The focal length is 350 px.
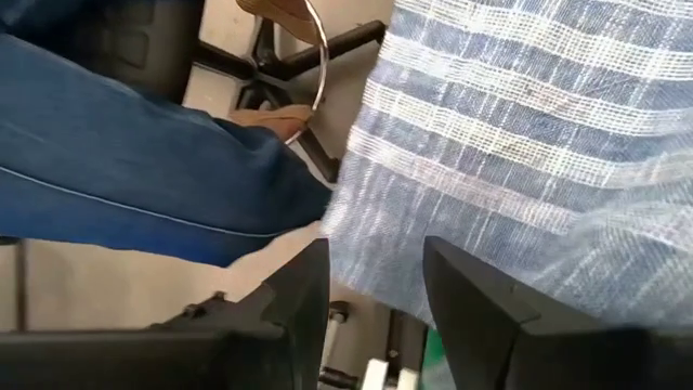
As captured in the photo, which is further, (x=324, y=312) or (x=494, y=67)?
(x=494, y=67)

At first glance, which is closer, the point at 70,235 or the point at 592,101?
the point at 592,101

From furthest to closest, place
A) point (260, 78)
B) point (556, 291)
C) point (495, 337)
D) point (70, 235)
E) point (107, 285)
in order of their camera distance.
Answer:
point (107, 285)
point (260, 78)
point (70, 235)
point (556, 291)
point (495, 337)

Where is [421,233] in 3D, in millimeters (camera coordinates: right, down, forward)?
(25, 12, 118)

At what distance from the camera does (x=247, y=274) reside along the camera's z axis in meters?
1.215

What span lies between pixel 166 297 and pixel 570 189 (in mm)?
1579

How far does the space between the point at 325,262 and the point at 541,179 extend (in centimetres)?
7.0

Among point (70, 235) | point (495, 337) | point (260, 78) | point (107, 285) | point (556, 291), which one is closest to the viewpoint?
point (495, 337)

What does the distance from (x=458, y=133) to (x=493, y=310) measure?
6.0cm

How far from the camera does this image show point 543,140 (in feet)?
0.334

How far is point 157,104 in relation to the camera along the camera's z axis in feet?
1.102

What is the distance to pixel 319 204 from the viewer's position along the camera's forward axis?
47.8 cm

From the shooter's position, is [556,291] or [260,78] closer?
[556,291]

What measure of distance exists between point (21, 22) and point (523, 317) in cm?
52.6

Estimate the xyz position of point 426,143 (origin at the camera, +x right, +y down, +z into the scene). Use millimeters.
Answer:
(25, -17, 113)

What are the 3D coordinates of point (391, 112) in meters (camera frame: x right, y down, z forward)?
(0.015, -0.028, 0.115)

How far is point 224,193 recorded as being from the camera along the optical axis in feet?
1.146

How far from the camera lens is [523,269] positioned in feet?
0.348

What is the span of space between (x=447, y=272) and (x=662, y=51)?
0.079 m

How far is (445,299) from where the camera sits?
87 millimetres

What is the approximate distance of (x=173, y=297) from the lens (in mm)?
1388

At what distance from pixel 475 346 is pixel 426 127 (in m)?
0.066

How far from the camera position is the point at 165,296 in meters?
1.403
